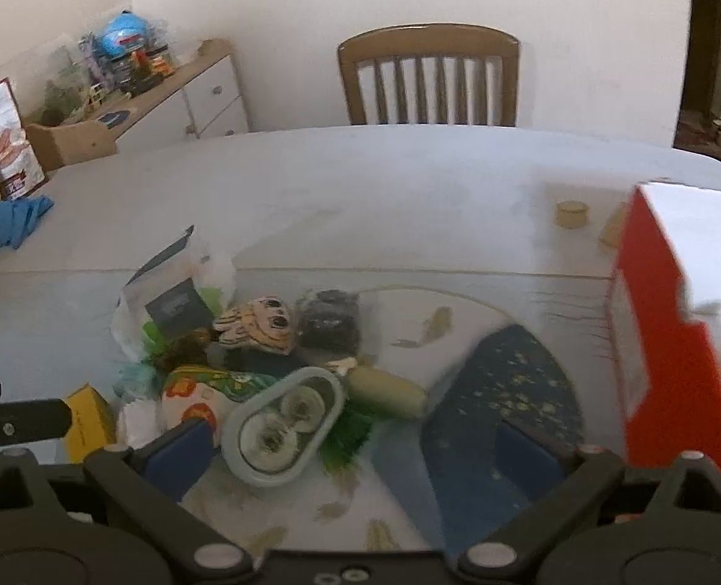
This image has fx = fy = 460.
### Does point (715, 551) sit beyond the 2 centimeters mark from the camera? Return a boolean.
True

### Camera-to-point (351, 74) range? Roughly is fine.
108 centimeters

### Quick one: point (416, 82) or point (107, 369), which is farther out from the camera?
Point (416, 82)

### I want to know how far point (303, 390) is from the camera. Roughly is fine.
27 centimeters

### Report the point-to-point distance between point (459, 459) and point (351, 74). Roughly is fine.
105 centimeters

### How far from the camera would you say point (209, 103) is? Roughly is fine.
108 centimeters

